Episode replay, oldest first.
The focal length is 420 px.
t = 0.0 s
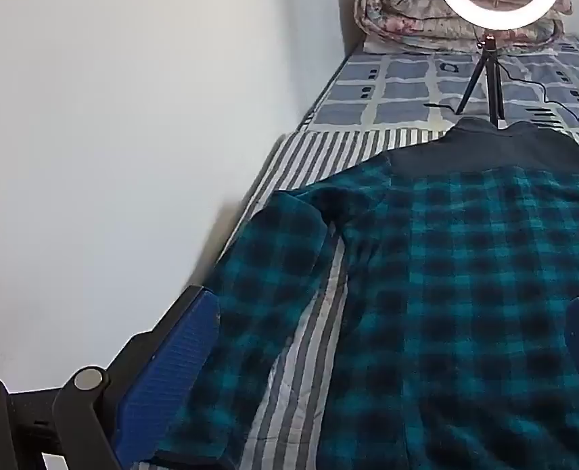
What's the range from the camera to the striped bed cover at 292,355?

About 19.0 in

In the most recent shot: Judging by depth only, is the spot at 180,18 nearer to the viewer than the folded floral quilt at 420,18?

Yes

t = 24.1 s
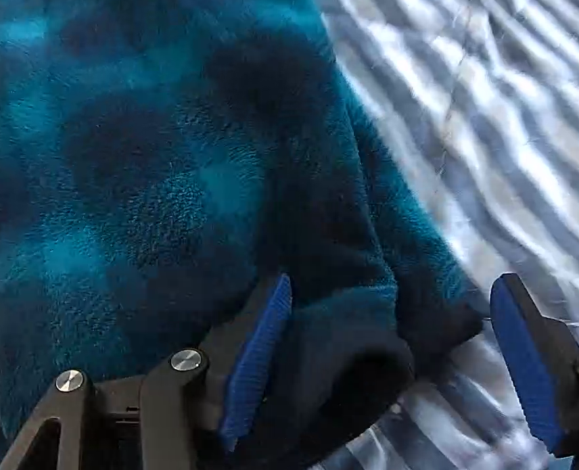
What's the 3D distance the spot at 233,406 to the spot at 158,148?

About 3.5 in

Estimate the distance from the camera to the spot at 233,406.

About 3.0 in

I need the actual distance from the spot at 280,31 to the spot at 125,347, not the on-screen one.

About 4.7 in

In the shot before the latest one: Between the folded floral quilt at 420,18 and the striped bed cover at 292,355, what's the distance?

About 48.6 in

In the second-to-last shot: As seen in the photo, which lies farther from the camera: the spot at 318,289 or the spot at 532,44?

The spot at 532,44

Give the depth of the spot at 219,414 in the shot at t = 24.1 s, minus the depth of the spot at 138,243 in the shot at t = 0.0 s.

-17.6 in

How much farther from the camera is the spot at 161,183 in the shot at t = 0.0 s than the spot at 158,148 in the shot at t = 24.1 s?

16.7 in

